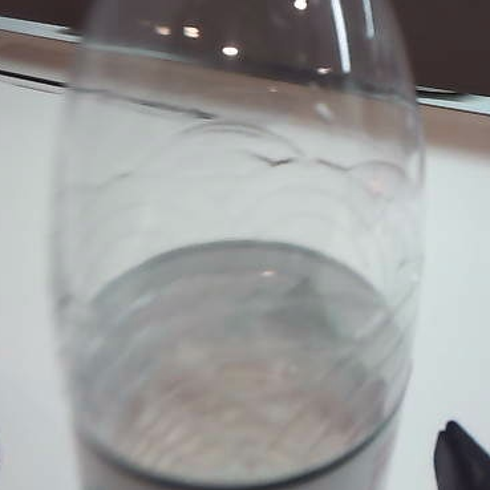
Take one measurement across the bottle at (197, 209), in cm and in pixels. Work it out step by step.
Real size ≈ 24.8 cm
Endpoints: (56, 209), (420, 209)
Size in the image = 420 - 56 = 364 px
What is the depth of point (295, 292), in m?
0.335
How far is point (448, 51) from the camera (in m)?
0.568
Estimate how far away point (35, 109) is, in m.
0.564
